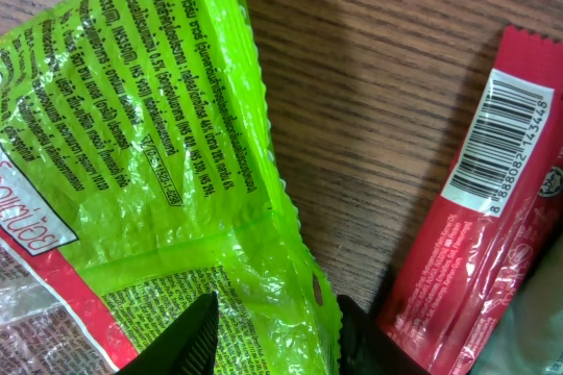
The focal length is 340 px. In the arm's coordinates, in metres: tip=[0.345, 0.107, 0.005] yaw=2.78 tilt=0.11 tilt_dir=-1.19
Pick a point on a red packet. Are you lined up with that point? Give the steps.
Red packet: at (539, 129)
Where the gripper would land: (274, 308)
Error right in the picture ≈ 0.063 m
Error up in the picture ≈ 0.052 m
Picture right, in the arm's axes = (cos(yaw), sin(yaw)) = (cos(2.78), sin(2.78)) = (-0.935, 0.354)
Picture up, in the arm's axes = (-sin(yaw), cos(yaw)) = (-0.354, -0.935)
Move = error right × picture right + error up × picture up = 0.063 × (-0.935, 0.354) + 0.052 × (-0.354, -0.935) = (-0.077, -0.026) m
Goal = tip + move = (0.345, 0.107) + (-0.077, -0.026) = (0.268, 0.081) m
Length of the move = √((-0.077)² + (-0.026)²) = 0.081 m
Lined up (within 0.02 m)? 0.081 ≥ 0.02, so no
